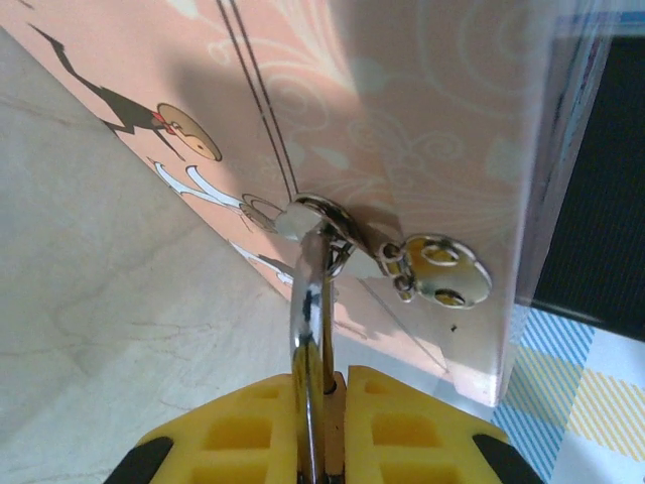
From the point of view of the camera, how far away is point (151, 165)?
0.318 feet

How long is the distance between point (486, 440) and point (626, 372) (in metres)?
0.604

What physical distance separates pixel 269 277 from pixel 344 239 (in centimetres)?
8.2

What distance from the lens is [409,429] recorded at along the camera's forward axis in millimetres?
71

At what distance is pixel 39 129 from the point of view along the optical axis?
7.7cm

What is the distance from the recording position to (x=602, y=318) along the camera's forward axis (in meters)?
0.392

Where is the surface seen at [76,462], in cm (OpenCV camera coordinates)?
(-6.4, 5.8, 10.3)

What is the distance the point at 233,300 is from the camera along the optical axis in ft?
0.457

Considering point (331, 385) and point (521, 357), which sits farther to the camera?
point (521, 357)

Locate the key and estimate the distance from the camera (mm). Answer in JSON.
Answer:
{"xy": [438, 270], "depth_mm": 69}

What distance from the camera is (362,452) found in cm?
6.1

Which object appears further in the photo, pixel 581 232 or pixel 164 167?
pixel 581 232

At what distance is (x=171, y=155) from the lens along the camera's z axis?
85mm

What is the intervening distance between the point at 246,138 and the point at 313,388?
41 millimetres

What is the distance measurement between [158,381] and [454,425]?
0.090m

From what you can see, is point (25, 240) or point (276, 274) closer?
point (25, 240)

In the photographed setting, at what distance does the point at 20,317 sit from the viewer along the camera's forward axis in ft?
0.273

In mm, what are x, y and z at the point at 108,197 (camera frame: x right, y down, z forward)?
(-49, -11, 92)
